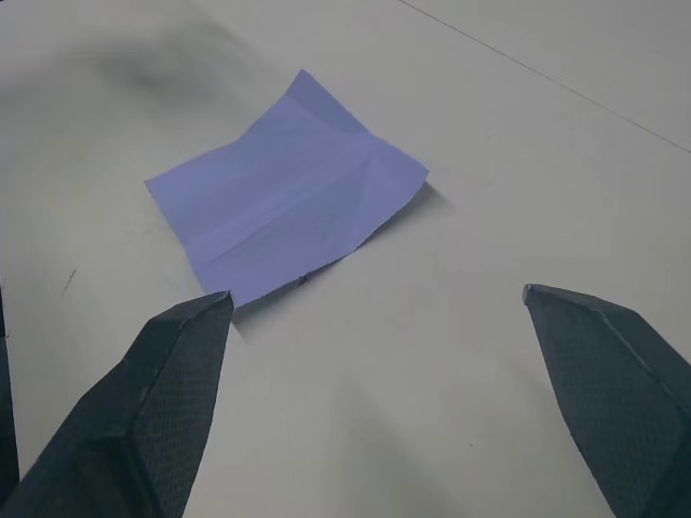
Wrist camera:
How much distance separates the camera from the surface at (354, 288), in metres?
0.200 metres.
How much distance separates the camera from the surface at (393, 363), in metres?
0.176 metres.
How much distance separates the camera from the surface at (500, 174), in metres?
0.231 metres.
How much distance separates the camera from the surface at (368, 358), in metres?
0.179 metres.
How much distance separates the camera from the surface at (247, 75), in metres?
0.318 metres.
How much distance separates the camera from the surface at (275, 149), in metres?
0.261 metres.
